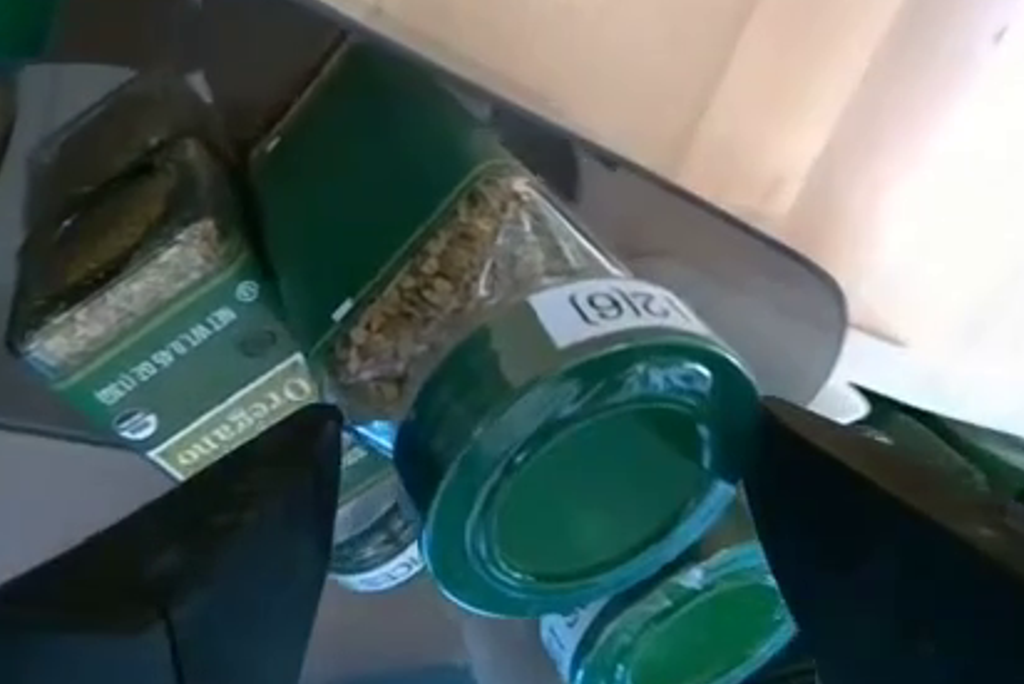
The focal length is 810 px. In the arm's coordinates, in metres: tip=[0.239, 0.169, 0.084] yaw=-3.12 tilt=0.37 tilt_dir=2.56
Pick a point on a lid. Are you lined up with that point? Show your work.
Lid: pixel (575, 446)
Where the gripper would land: (534, 449)
Error right in the picture ≈ 0.000 m
Error up in the picture ≈ 0.010 m
Picture right, in the arm's axes = (cos(yaw), sin(yaw)) = (cos(-3.12), sin(-3.12)) = (-1.000, -0.022)
Picture up, in the arm's axes = (-sin(yaw), cos(yaw)) = (0.022, -1.000)
Move = error right × picture right + error up × picture up = 0.000 × (-1.000, -0.022) + 0.010 × (0.022, -1.000) = (0.000, -0.010) m
New position = tip + move = (0.239, 0.169) + (0.000, -0.010) = (0.239, 0.159) m
Distance to move = √(0.000² + (-0.010)²) = 0.010 m
Lined up (within 0.02 m)? 0.010 < 0.02, so yes
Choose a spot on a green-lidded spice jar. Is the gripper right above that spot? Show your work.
Green-lidded spice jar: pixel (560, 389)
Where the gripper would land: (534, 449)
Error right in the picture ≈ -0.003 m
Error up in the picture ≈ 0.018 m
Picture right, in the arm's axes = (cos(yaw), sin(yaw)) = (cos(-3.12), sin(-3.12)) = (-1.000, -0.022)
Picture up, in the arm's axes = (-sin(yaw), cos(yaw)) = (0.022, -1.000)
Move = error right × picture right + error up × picture up = -0.003 × (-1.000, -0.022) + 0.018 × (0.022, -1.000) = (0.003, -0.018) m
New position = tip + move = (0.239, 0.169) + (0.003, -0.018) = (0.242, 0.151) m
Distance to move = √(0.003² + (-0.018)²) = 0.018 m
Lined up (within 0.02 m)? 0.018 < 0.02, so yes
